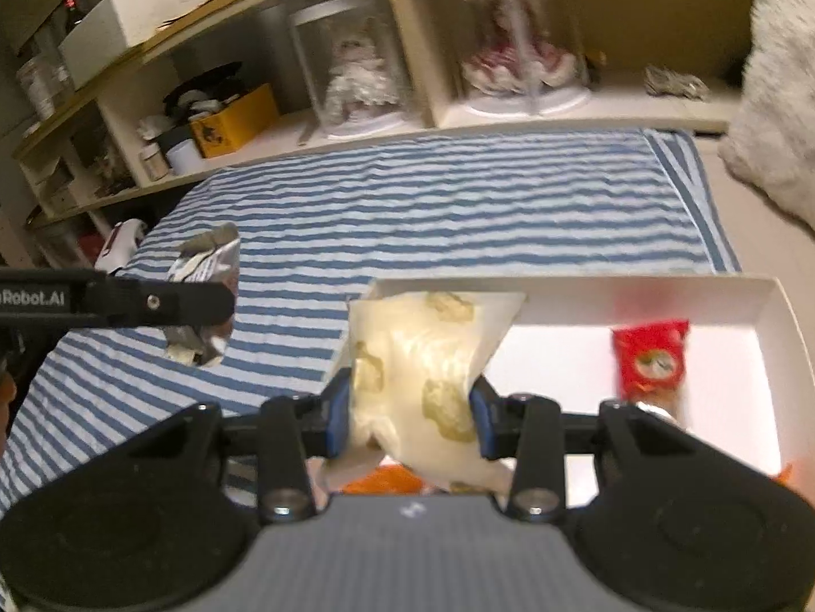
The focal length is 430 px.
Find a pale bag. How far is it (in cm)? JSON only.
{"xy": [418, 367], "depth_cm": 12.3}
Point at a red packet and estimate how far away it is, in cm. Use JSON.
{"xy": [649, 362], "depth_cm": 23.8}
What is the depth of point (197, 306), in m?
0.152
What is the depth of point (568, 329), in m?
0.307
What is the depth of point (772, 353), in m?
0.219
